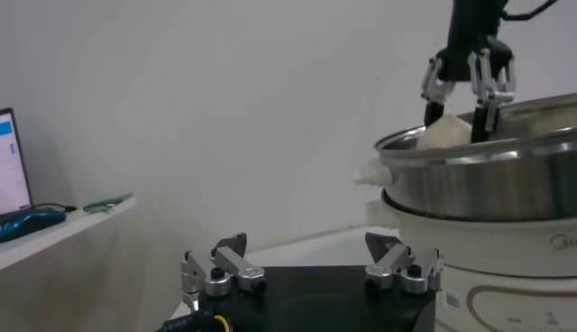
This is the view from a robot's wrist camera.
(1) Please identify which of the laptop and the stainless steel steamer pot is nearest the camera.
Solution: stainless steel steamer pot
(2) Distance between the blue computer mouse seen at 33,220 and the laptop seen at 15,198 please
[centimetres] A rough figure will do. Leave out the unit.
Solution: 29
